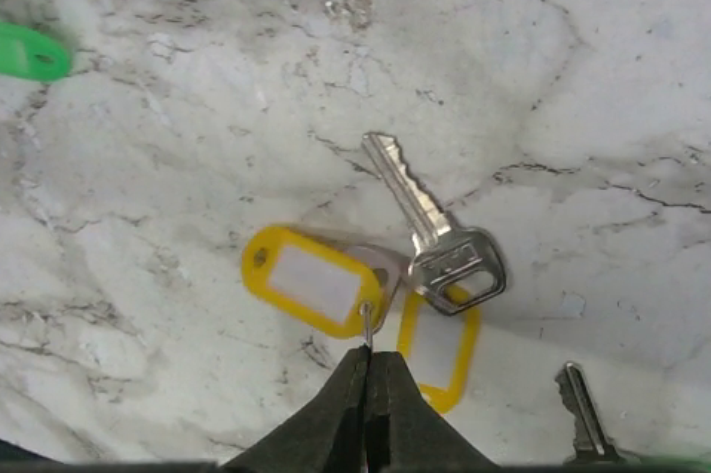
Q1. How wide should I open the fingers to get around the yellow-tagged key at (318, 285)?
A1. A gripper closing on the yellow-tagged key at (318, 285) needs an opening of about 22 mm.

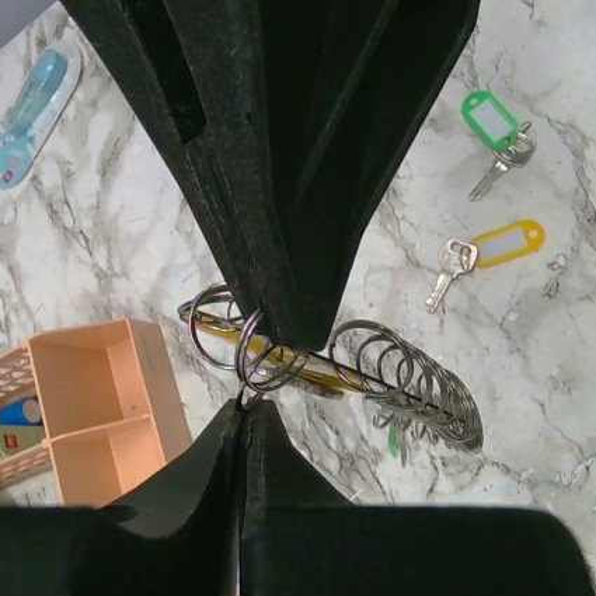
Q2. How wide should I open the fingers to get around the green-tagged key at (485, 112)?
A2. A gripper closing on the green-tagged key at (485, 112) needs an opening of about 24 mm.

